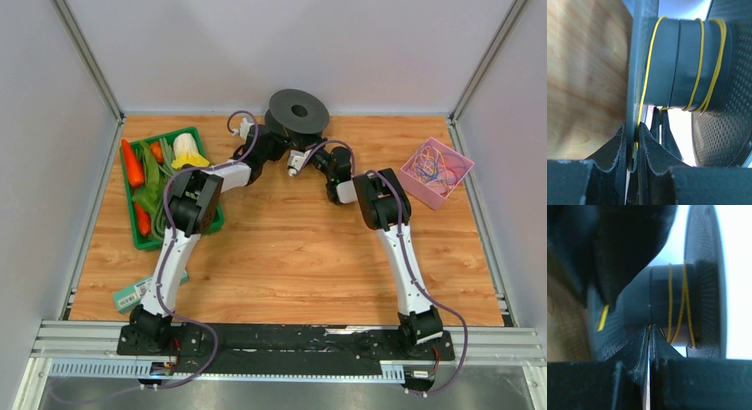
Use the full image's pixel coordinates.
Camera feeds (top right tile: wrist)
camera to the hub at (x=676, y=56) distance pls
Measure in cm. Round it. approximately 17 cm
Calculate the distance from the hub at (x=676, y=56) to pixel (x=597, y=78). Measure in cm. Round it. approximately 7 cm
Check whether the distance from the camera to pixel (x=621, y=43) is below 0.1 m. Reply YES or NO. NO
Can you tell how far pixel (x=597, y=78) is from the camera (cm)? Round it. approximately 17 cm
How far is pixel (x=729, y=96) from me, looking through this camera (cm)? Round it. approximately 15 cm
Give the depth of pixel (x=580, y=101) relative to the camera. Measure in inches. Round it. approximately 6 in
